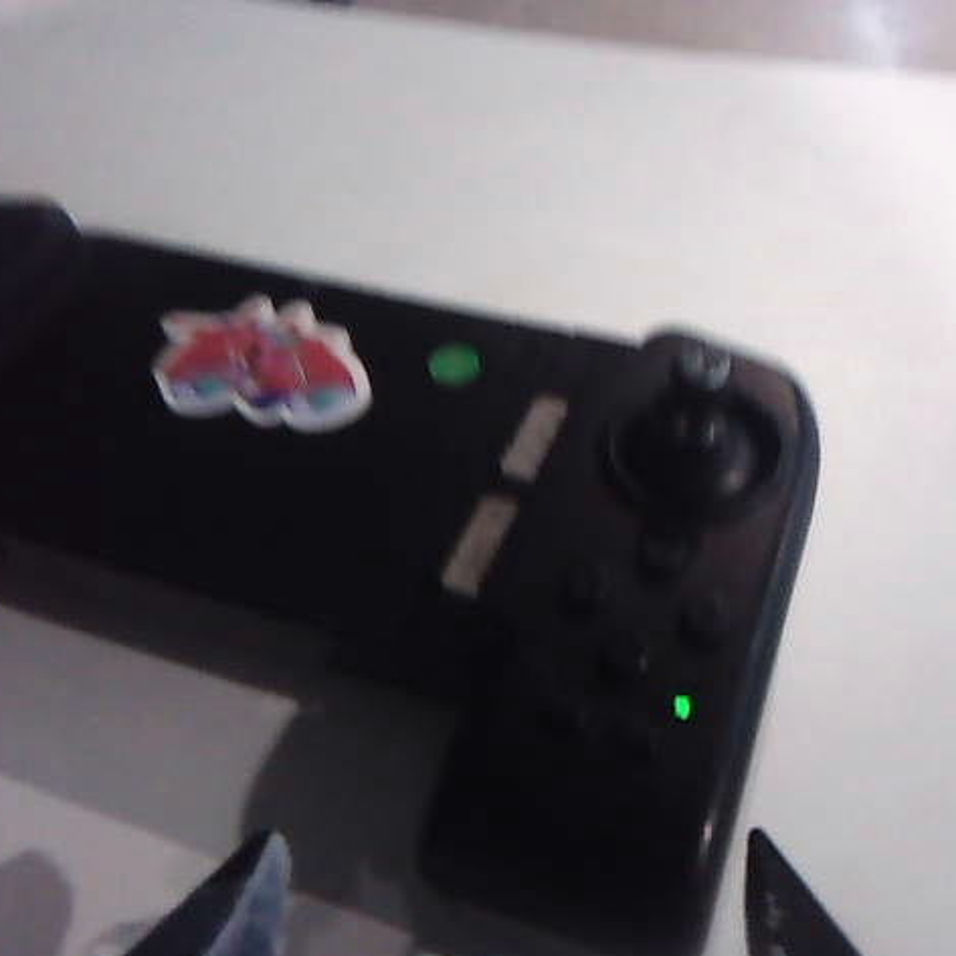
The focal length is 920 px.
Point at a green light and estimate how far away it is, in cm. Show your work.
Pixel: (455, 362)
Edges: (427, 364), (480, 364)
Apparent size = 480 − 427 = 53 px
Real size ≈ 1.0 cm
Depth = focal length × real size / apparent size = 920 × 1.0 / 53 = 17.4 cm
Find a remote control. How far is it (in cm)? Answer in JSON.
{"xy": [536, 526], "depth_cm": 14.7}
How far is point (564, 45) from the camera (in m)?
0.32
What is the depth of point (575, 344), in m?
0.18
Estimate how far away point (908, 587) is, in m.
0.18
